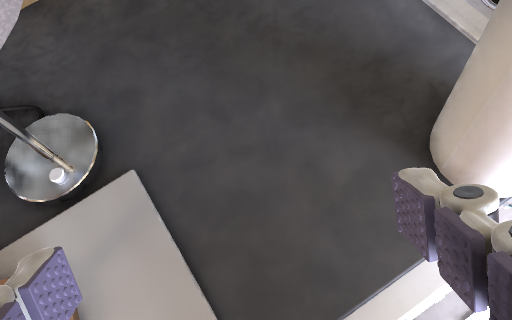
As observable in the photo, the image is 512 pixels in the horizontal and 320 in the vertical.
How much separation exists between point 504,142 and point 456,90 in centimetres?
6.4

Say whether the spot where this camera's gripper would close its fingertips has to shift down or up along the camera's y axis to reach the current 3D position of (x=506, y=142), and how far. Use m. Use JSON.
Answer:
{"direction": "up", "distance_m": 0.041}

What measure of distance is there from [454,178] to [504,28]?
184 millimetres

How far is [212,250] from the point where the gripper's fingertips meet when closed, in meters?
0.295

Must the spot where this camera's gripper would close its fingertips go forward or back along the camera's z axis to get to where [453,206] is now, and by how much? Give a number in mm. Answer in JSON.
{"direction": "back", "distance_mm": 34}

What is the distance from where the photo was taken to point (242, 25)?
555 mm

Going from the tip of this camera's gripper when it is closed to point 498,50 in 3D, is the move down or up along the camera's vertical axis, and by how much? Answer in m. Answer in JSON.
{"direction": "up", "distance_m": 0.103}

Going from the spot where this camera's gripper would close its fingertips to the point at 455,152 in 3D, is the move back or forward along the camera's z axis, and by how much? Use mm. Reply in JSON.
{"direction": "forward", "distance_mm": 244}

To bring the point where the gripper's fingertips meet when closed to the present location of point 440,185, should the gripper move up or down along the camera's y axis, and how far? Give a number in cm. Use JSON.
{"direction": "up", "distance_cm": 1.9}

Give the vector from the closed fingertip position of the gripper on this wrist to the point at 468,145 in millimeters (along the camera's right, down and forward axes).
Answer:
(197, -40, 220)

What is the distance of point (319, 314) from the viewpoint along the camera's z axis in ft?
1.290

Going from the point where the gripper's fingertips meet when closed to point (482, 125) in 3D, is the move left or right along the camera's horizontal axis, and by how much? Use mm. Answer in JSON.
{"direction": "right", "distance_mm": 192}

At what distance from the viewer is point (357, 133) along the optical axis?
467mm

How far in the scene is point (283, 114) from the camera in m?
0.490

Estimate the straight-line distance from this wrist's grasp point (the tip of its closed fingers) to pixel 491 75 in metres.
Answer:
0.252

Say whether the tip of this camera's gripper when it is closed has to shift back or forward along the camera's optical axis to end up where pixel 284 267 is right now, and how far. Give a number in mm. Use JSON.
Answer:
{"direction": "forward", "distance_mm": 269}

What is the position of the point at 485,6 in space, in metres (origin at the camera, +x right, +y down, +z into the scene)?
(0.402, -0.269, 0.726)

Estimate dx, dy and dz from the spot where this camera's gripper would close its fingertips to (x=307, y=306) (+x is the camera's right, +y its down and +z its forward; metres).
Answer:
(0.058, 0.113, 0.250)

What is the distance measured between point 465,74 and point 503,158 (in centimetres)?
7.7

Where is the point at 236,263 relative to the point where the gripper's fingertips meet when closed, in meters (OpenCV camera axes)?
(-0.012, 0.079, 0.276)
